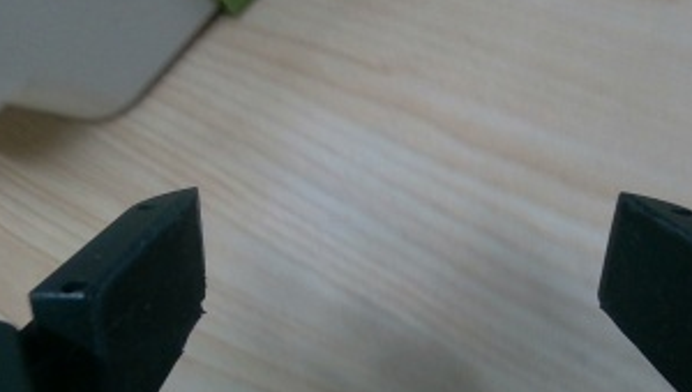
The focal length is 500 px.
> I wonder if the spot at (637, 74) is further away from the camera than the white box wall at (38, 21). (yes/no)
Yes.
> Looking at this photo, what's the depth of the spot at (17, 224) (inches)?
6.3 in.
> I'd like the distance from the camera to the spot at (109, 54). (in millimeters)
165 mm.
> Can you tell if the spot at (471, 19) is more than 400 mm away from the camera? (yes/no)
No.
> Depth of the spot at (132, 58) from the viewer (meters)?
0.174 m.
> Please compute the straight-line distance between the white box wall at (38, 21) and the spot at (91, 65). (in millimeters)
23 mm.
